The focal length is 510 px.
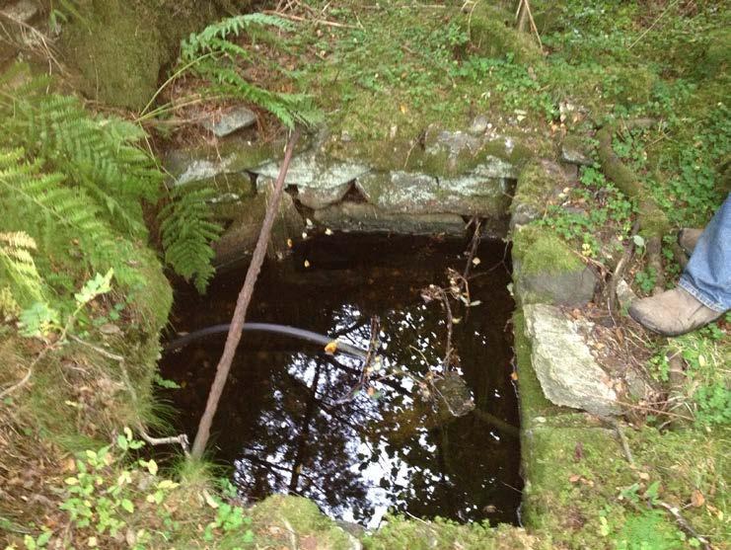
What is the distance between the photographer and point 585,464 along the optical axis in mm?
2705

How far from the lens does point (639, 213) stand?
12.3 feet

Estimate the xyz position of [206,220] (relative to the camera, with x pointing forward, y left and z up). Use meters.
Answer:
(4.23, 1.33, 0.45)

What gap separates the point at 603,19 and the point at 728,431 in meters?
3.81

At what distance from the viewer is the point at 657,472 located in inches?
103

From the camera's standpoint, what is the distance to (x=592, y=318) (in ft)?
11.2

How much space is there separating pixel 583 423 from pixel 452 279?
1.72m

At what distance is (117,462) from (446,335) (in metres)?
2.45

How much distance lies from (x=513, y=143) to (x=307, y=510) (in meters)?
3.10

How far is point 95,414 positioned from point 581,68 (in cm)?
432

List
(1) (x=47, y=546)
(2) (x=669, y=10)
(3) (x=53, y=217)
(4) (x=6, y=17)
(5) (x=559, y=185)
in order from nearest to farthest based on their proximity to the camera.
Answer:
(1) (x=47, y=546), (3) (x=53, y=217), (4) (x=6, y=17), (5) (x=559, y=185), (2) (x=669, y=10)

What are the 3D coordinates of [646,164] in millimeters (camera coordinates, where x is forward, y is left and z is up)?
(4008, -2225, 874)

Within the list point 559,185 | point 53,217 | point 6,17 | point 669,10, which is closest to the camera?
point 53,217

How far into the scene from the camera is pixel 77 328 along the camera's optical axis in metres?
2.78

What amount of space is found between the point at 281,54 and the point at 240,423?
2.91 meters

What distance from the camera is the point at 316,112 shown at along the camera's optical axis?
3840mm

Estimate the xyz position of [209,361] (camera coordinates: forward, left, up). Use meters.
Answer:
(3.75, 1.15, -0.64)

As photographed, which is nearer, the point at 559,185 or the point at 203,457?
the point at 203,457

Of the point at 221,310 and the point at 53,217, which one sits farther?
the point at 221,310

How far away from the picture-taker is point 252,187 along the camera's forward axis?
4285mm

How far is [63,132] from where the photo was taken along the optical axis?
2.75m

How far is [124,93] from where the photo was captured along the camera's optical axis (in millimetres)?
3461
